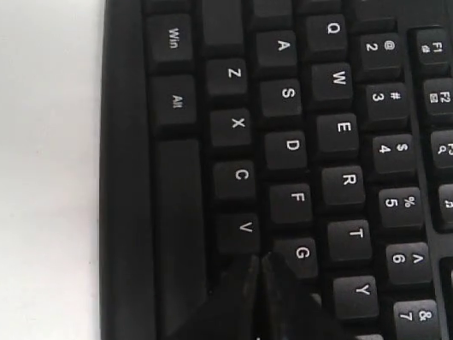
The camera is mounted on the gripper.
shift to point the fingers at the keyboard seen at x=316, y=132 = 2.1 cm right, 4.0 cm up
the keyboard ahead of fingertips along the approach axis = 4.8 cm
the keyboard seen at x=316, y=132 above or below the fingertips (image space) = above
